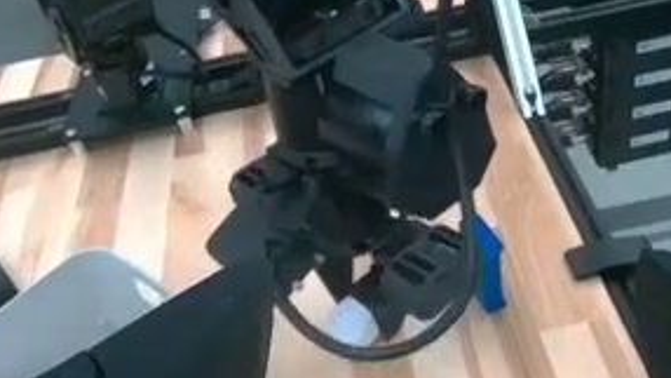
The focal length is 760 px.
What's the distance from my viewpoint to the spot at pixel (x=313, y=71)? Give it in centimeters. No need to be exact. Around 36 centimeters.
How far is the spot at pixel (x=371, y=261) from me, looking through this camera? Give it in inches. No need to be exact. About 18 inches from the camera.
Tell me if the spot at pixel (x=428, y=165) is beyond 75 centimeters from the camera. No
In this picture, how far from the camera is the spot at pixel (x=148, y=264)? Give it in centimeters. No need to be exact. Its depth is about 63 centimeters.
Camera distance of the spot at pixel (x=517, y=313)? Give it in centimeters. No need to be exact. I'd estimate 52 centimeters.
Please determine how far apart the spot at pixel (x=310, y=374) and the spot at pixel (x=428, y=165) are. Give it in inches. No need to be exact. roughly 9 inches
